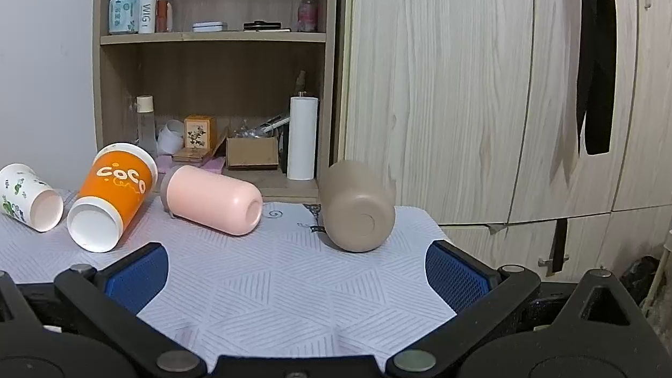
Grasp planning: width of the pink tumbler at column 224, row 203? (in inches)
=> 2.4 in.
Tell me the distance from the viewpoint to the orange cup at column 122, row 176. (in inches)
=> 16.9 in.
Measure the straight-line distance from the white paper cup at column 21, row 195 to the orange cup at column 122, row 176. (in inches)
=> 5.3 in.
